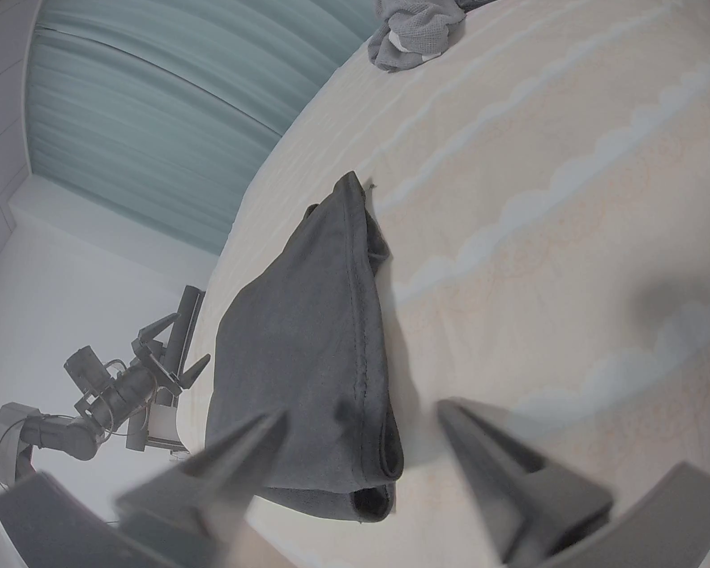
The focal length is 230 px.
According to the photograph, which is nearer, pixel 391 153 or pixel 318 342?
pixel 318 342

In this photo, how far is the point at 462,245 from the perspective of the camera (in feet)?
0.346

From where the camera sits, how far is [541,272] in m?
0.074

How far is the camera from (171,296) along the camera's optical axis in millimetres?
2172

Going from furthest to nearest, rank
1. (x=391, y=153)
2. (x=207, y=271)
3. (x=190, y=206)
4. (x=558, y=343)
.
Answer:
(x=207, y=271) > (x=190, y=206) > (x=391, y=153) > (x=558, y=343)

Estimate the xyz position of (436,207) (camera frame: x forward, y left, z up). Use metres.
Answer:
(0.126, -0.047, 0.044)

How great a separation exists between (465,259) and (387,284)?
0.050 meters

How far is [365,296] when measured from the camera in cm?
13.9

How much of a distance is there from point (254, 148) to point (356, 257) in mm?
1687

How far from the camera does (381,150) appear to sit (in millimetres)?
197

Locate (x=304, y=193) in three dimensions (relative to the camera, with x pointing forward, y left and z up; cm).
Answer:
(31.8, 7.2, 13.0)

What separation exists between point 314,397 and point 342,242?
111 millimetres

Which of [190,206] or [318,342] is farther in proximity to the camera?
[190,206]

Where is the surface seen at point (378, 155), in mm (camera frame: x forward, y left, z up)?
(197, -22, 118)

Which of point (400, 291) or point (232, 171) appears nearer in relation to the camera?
point (400, 291)

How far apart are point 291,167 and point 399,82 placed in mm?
306

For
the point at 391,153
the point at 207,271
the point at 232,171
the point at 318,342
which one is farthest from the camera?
the point at 207,271

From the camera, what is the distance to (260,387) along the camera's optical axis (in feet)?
0.647

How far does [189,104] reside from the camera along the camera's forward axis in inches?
41.14

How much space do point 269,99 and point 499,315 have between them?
1.634 metres

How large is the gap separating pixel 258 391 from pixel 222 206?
81.51 inches

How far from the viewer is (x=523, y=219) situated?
0.085 meters

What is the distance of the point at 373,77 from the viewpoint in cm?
32.2
